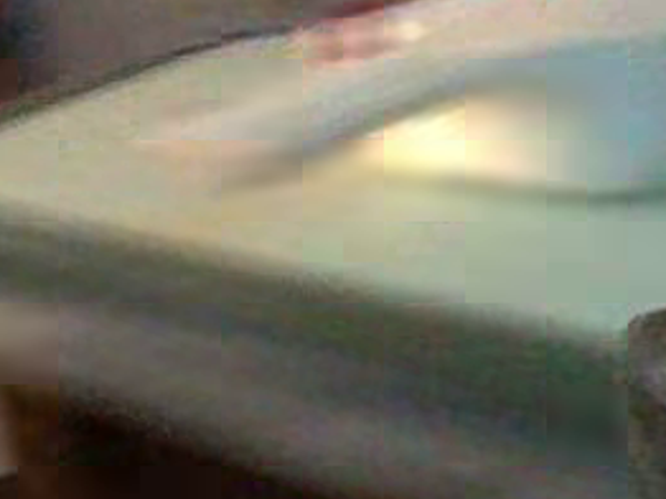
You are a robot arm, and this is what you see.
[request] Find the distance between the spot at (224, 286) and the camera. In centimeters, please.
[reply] 28.0 centimeters
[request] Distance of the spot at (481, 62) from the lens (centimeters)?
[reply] 28.4 centimeters
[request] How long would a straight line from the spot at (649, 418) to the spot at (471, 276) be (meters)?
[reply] 0.175 meters
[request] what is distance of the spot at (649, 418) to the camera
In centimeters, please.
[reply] 9.8 centimeters
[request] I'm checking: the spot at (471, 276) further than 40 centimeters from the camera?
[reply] no
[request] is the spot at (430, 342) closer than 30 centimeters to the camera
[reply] yes
